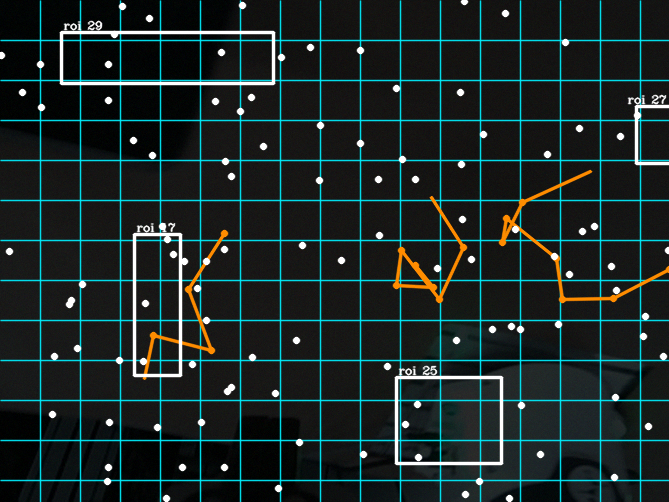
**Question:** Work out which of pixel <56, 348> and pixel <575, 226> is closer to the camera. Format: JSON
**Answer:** {"answer": "pixel <575, 226>"}

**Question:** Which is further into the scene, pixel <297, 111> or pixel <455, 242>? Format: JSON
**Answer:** {"answer": "pixel <455, 242>"}

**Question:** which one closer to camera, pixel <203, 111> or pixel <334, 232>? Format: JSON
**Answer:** {"answer": "pixel <203, 111>"}

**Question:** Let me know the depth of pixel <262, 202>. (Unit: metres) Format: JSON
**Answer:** {"answer_m": 0.479}

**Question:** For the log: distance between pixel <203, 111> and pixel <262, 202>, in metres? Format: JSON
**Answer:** {"answer_m": 0.084}

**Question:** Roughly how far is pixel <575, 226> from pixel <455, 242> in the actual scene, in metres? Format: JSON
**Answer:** {"answer_m": 0.088}

